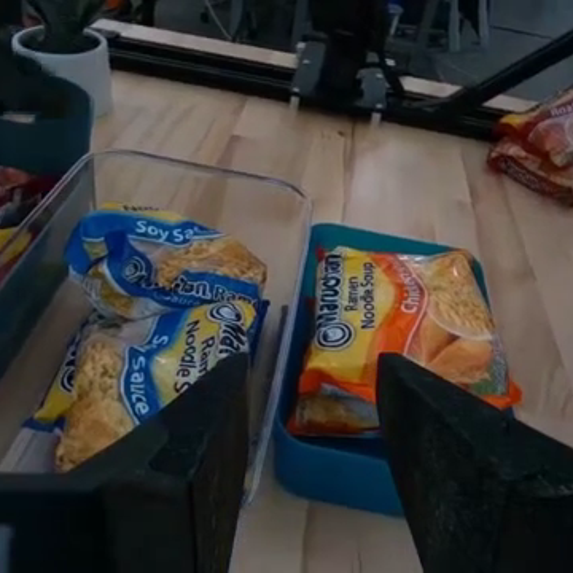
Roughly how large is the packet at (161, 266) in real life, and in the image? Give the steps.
Real size ~ 11.4 cm
Edges: (65, 252), (265, 282)
Size in pixels = sqrt((265 - 65)**2 + (282 - 252)**2) = 202 px
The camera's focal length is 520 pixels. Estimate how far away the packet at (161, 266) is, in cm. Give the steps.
Depth = focal length * real size / size in pixels = 520 * 11.4 / 202 = 29.3 cm
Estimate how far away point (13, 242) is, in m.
0.28
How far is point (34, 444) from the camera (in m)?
0.29
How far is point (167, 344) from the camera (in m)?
0.26
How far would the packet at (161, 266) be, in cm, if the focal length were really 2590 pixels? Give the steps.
Depth = focal length * real size / size in pixels = 2590 * 11.4 / 202 = 146.2 cm
